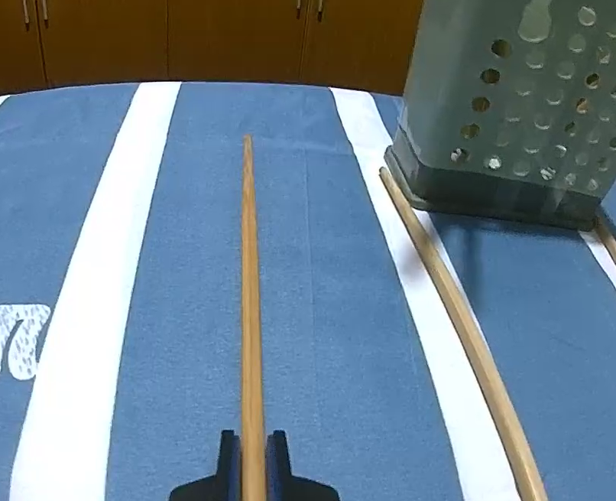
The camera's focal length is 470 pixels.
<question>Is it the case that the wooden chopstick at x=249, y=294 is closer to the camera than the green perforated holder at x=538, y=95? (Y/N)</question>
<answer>Y</answer>
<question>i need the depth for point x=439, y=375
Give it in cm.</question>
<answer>15.4 cm</answer>
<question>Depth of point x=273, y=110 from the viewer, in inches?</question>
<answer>11.4 in</answer>
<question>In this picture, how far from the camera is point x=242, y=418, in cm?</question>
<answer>12.7 cm</answer>
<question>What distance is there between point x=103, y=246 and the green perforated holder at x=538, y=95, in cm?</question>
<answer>20.2 cm</answer>
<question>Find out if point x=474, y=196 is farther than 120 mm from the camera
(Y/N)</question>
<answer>Y</answer>
